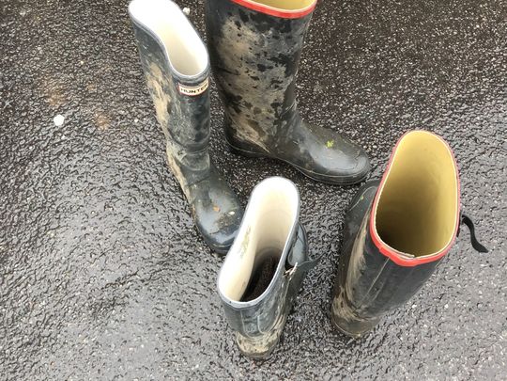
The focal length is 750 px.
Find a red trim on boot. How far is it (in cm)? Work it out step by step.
Location: (391, 250)
Opposite edges: (402, 265), (426, 131)
Span in the image = sqrt((426 - 402)^2 + (265 - 131)^2) = 136 px
Physical span ≈ 18.5 cm
Depth = focal length * physical span / span in the image = 750 * 18.5 / 136 = 102.0 cm
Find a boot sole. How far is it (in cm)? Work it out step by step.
Location: (297, 167)
Opposite edges: (227, 145), (362, 181)
Span in the image = sqrt((362 - 227)^2 + (181 - 145)^2) = 140 px
Physical span ≈ 27.3 cm
Depth = focal length * physical span / span in the image = 750 * 27.3 / 140 = 146.2 cm
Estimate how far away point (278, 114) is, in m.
1.30
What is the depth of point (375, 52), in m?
1.67
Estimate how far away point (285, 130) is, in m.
1.36
